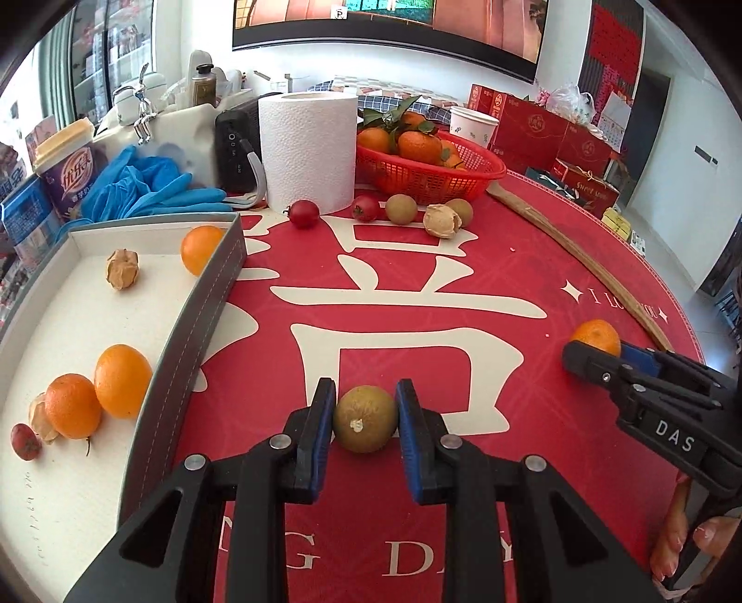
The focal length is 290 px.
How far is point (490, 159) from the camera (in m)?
0.259
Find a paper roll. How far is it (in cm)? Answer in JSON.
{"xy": [307, 148], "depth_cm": 17.6}
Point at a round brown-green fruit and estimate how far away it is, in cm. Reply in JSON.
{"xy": [365, 418], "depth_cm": 9.8}
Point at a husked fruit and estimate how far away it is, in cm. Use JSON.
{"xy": [441, 221], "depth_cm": 20.0}
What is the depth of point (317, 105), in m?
0.152
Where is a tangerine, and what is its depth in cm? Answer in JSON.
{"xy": [597, 337], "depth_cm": 12.8}
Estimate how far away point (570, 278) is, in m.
0.209
